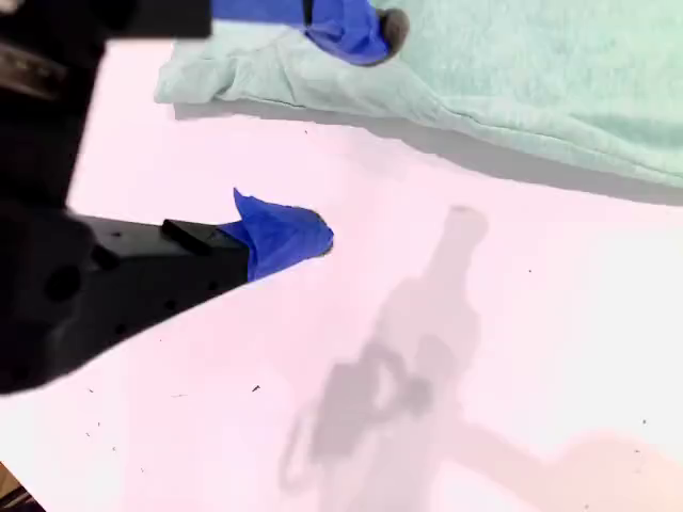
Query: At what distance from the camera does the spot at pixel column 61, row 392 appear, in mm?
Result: It's roughly 278 mm from the lens.
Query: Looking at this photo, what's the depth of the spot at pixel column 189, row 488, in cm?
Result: Estimated at 21.8 cm.
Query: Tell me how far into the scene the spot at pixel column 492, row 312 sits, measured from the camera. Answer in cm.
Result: About 16.0 cm.
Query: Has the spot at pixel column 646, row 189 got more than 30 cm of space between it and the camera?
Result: no
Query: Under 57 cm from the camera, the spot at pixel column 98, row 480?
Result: yes
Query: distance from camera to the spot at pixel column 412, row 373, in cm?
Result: 17.2 cm, roughly.
